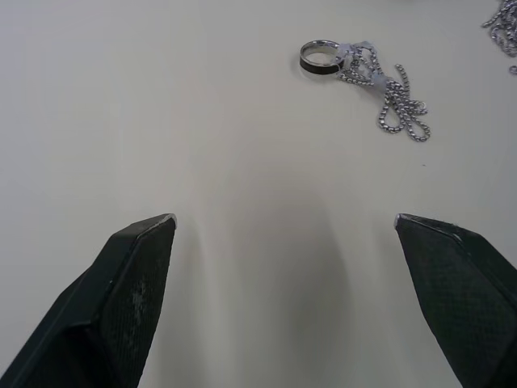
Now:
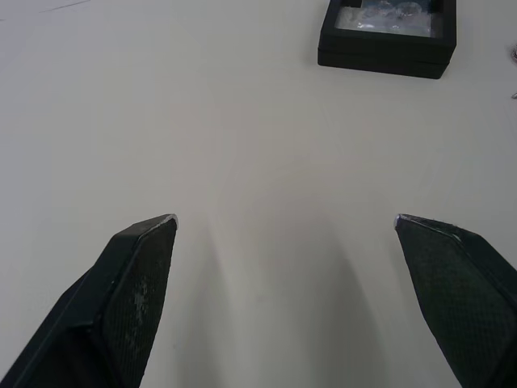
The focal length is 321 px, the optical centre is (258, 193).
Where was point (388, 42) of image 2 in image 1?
out of view
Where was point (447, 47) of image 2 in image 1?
out of view
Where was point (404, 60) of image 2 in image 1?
out of view
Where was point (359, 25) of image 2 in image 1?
out of view
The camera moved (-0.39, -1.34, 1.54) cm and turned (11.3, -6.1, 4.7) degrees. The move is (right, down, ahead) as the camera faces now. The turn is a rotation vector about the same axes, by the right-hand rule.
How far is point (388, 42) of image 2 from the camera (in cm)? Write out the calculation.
Same point in image 1: out of view, so can't triangulate
Depth by eye ~ 16.2 cm
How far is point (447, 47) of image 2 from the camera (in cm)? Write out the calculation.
Same point in image 1: out of view, so can't triangulate
Depth by eye ~ 15.6 cm
